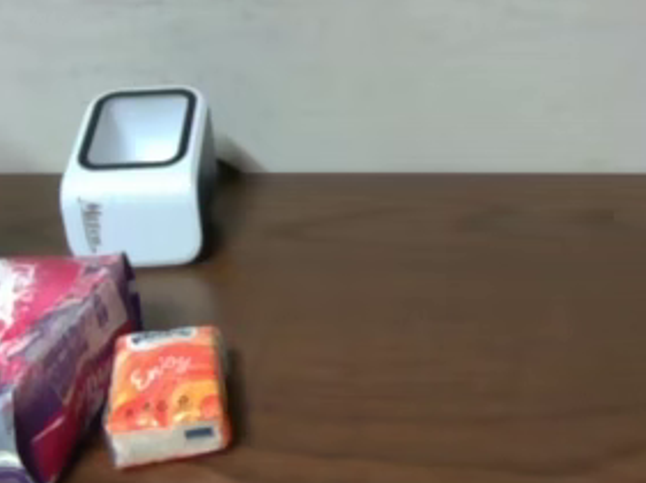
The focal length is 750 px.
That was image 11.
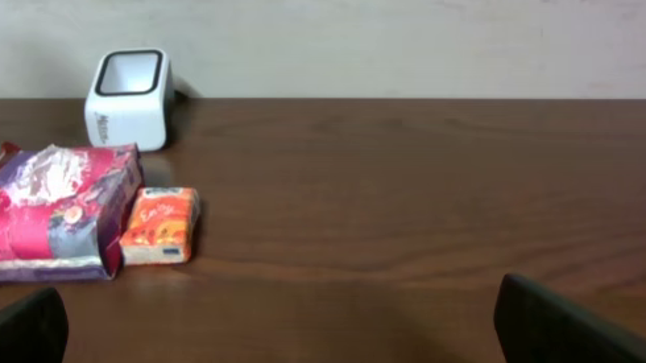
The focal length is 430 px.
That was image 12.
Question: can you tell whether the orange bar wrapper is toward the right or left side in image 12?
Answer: left

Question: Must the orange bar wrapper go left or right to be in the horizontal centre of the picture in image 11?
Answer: right

